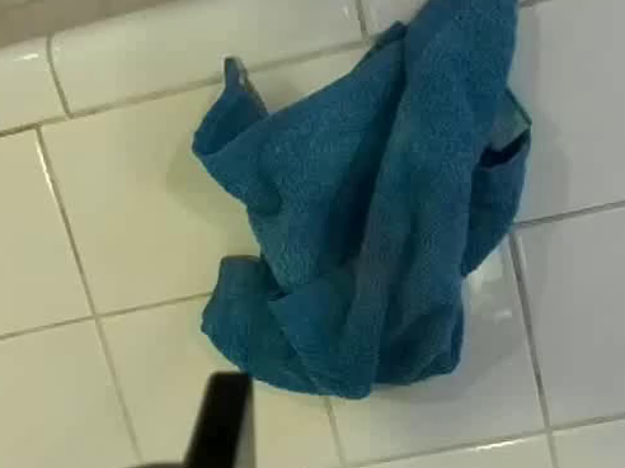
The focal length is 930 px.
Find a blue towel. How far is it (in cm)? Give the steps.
Location: (376, 174)
Edge pixels: (222, 184), (524, 169)
Span in pixels = √((524 - 222)² + (184 - 169)²) = 302 px
Physical span ≈ 14.2 cm
Distance from the camera = focal length × physical span / span in pixels = 930 × 14.2 / 302 = 43.7 cm
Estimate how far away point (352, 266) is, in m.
0.448
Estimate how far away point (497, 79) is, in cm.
43.4
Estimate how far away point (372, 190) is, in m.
0.447
